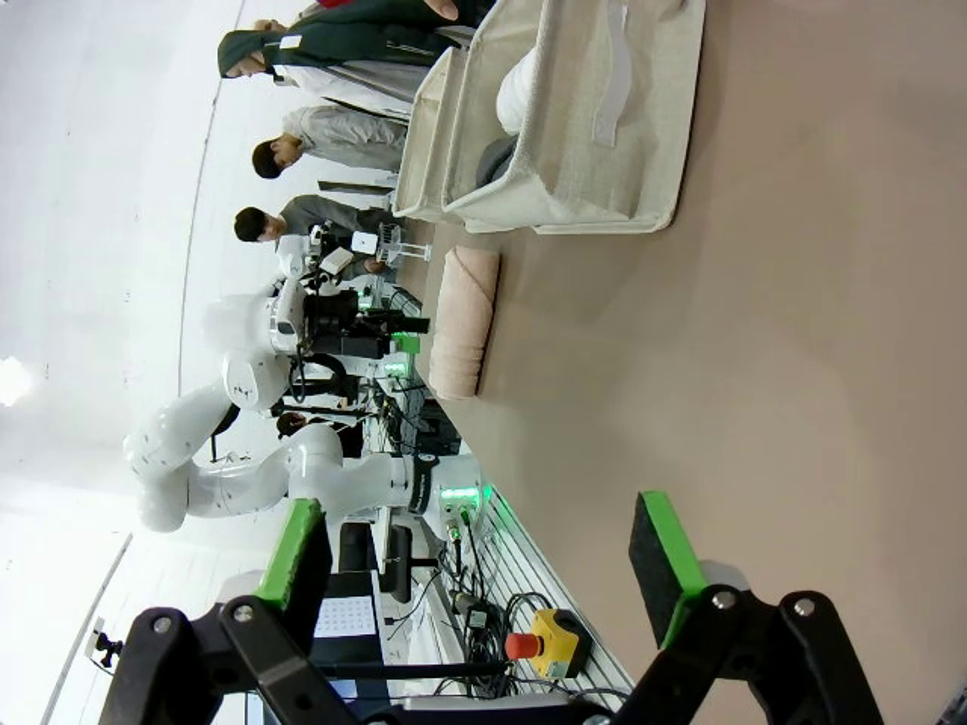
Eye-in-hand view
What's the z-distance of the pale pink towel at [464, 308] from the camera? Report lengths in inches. Its depth is about 28.8 in.
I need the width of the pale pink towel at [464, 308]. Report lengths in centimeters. It measures about 7.6 cm.
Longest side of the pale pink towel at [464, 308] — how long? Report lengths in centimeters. It measures roughly 21.4 cm.
